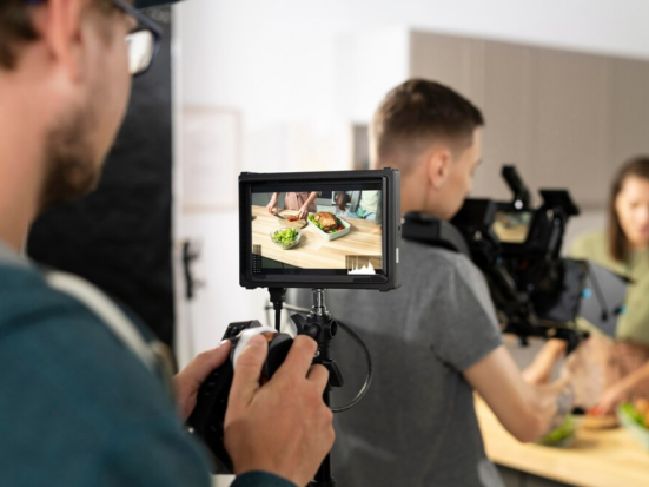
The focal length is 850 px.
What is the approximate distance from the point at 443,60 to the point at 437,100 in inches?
77.5

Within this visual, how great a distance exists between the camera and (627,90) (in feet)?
12.3

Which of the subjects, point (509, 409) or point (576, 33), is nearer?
point (509, 409)

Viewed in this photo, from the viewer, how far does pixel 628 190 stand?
2.79m

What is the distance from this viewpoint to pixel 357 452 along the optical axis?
1.00 metres

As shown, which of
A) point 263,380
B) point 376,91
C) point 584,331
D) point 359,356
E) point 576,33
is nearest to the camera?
point 263,380

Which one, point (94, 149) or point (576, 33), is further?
point (576, 33)

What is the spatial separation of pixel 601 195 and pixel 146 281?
210cm

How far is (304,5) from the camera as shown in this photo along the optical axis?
3190 mm

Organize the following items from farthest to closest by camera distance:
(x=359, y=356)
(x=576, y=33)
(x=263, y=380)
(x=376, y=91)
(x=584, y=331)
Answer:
(x=576, y=33), (x=376, y=91), (x=584, y=331), (x=359, y=356), (x=263, y=380)

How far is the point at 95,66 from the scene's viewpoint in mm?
465

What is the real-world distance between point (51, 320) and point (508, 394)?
810 mm

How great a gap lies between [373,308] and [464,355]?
0.41 feet

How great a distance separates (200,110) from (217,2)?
0.39 metres

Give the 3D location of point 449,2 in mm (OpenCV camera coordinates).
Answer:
(522, -1005, 3540)

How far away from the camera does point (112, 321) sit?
0.40m

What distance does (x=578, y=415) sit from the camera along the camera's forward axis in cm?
203

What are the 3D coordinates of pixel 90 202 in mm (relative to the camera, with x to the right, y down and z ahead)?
(-716, -126, 2596)

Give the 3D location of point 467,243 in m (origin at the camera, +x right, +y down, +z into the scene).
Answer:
(0.20, 0.00, 1.17)

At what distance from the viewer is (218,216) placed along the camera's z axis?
3.01 meters

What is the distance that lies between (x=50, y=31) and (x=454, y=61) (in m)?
2.70

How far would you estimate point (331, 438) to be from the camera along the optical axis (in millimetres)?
597
